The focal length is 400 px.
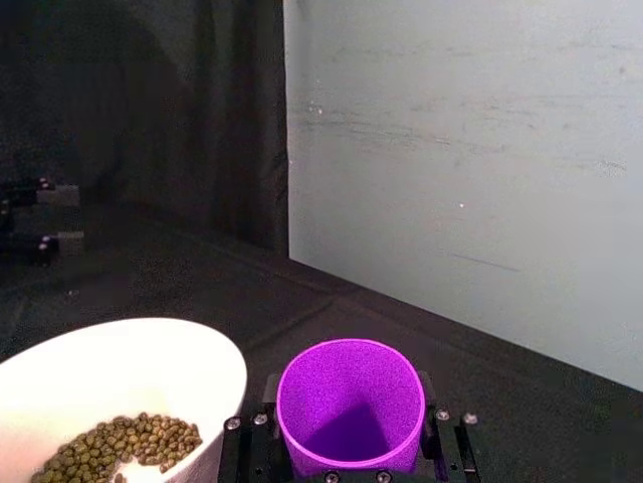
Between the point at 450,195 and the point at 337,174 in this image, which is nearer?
the point at 450,195

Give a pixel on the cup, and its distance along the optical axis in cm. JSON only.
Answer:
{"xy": [351, 401], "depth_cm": 16.6}

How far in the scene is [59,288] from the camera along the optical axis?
0.451 m

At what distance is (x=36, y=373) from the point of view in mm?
213

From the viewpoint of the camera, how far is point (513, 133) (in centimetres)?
59.0

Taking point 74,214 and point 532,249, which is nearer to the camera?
point 532,249

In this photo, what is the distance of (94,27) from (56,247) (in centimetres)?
60.2

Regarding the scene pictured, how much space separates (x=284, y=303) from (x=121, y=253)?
10.82 inches

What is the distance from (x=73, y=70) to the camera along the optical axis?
0.724 metres

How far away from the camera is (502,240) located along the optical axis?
640mm

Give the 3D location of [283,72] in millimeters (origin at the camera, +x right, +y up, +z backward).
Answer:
(-73, 333, -776)

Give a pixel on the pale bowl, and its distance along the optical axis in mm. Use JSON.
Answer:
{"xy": [150, 347], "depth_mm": 248}

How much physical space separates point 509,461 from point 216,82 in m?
0.796

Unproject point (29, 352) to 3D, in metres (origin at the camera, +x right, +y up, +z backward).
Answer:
(-0.159, -0.060, -0.214)

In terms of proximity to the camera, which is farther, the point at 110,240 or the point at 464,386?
the point at 110,240

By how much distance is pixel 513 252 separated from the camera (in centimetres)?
63.3

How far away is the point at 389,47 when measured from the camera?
684mm

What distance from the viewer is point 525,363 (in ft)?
1.095

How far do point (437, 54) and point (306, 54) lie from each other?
0.939 ft
